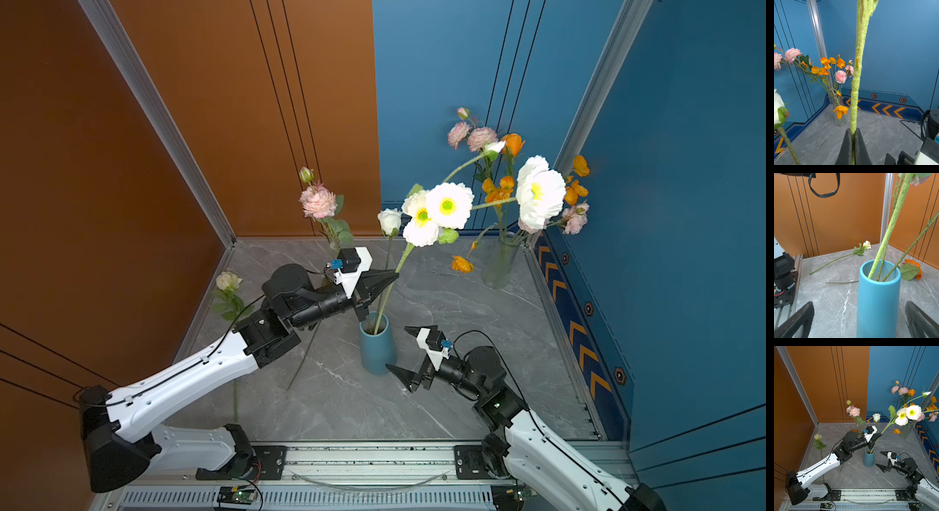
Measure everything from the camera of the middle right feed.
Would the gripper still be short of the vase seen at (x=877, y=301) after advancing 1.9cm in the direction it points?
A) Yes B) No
A
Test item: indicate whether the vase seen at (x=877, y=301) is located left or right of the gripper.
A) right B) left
A
